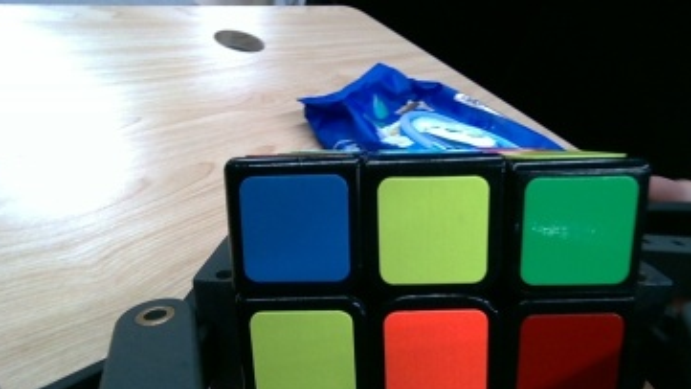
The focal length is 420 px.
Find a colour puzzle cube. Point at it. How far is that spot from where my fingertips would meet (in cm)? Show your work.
Where the fingertips would meet: pixel (402, 253), depth ~ 11.2 cm
Colour puzzle cube: pixel (437, 267), depth ~ 6.6 cm
Forward = object depth - fingertip depth = 6.6 - 11.2 = -4.6 cm
Right of the fingertips ~ 0.1 cm
Down from the fingertips ~ -0.1 cm
Straight-line distance = sqrt(forward**2 + right**2 + down**2) = sqrt((-4.6)**2 + 0.1**2 + (-0.1)**2) = 4.6 cm
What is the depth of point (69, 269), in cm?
19.2
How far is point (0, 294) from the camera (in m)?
0.17
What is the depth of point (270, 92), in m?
0.36
